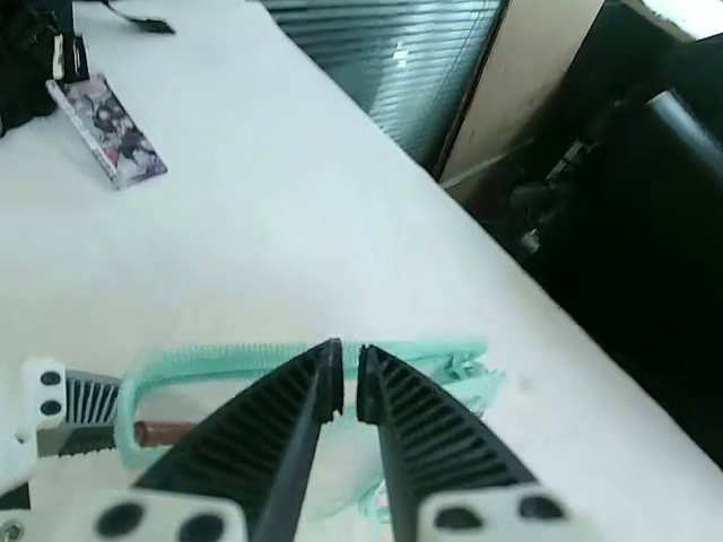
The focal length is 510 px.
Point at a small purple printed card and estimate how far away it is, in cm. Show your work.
Position in the image: (109, 129)
Endpoints: (76, 84), (143, 180)
Size in pixels = √((143 − 76)² + (180 − 84)²) = 117 px
Physical size ≈ 9.2 cm
Distance = focal length × physical size ÷ size in pixels = 510 × 9.2 ÷ 117 = 40.1 cm
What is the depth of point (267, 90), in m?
0.566
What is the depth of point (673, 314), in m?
0.509
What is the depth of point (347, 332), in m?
0.410
